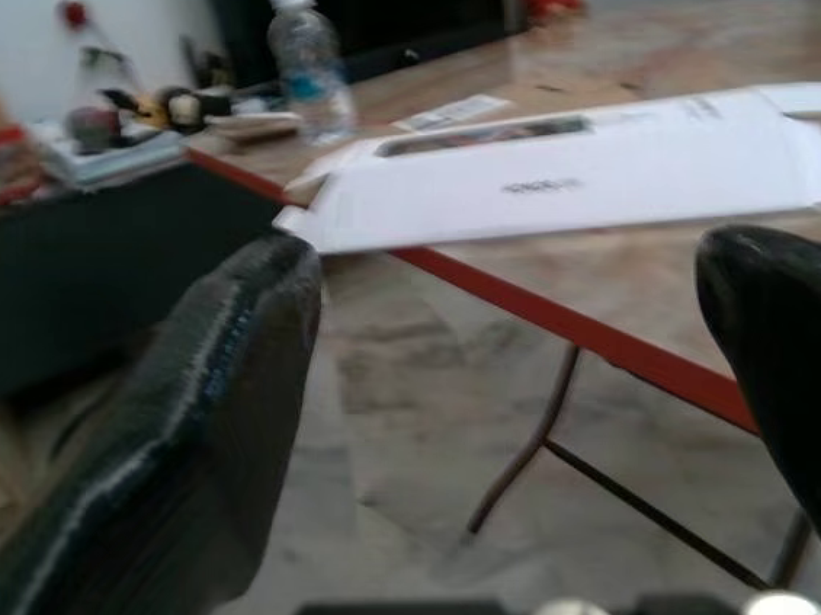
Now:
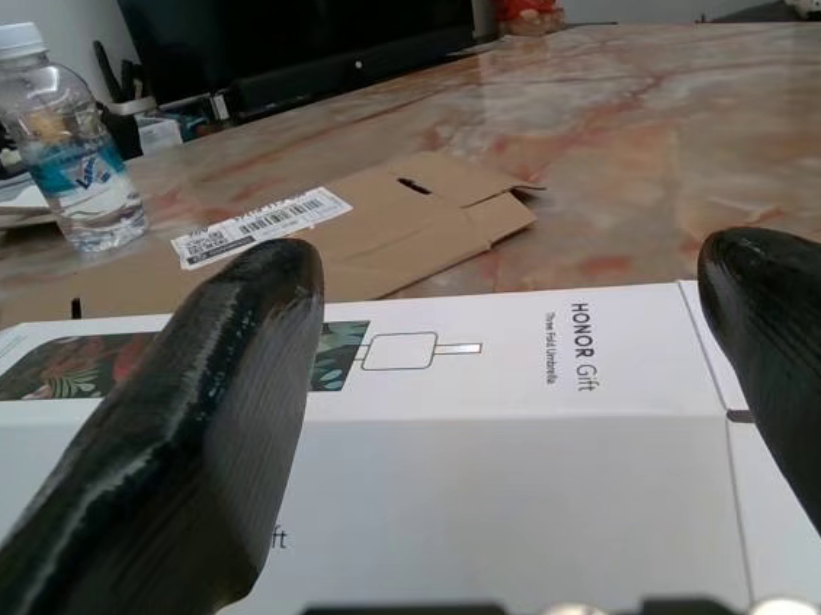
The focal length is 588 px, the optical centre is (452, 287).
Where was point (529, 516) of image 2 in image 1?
[700, 160]
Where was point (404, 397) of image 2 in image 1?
[626, 128]
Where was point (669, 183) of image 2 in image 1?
[724, 81]
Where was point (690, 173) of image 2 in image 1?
[737, 76]
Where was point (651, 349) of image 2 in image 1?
[745, 104]
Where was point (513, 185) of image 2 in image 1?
[621, 82]
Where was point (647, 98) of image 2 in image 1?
[693, 43]
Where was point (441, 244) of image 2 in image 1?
hidden
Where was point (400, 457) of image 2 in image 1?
[632, 147]
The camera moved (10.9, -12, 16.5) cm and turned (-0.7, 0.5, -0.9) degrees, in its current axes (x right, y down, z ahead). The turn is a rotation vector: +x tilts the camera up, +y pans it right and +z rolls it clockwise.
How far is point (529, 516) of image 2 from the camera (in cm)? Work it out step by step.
Match in image 1: (700, 160)
Lens distortion: small
Without the rotation = (700, 160) rotated by (0.7, -0.5, 0.9) degrees = (697, 157)
Disparity in y = 157 − 516 = -359 px
Pixels from centre = 157 − 287 = -130 px
Depth = (focal length × move down − pixels from centre × move ahead) ÷ disparity = (588 × (-12) − (-130) × 16.5) ÷ (-359) = (-7056 − (-2145)) ÷ (-359) = -4911 ÷ (-359) = 13.7 cm
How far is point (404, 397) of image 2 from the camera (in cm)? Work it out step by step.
Match in image 1: (626, 128)
Lens distortion: small
Without the rotation = (626, 128) rotated by (0.7, -0.5, 0.9) degrees = (624, 123)
Disparity in y = 123 − 397 = -274 px
Pixels from centre = 123 − 287 = -164 px
Depth = (focal length × move down − pixels from centre × move ahead) ÷ disparity = (588 × (-12) − (-164) × 16.5) ÷ (-274) = (-7056 − (-2706)) ÷ (-274) = -4350 ÷ (-274) = 15.9 cm
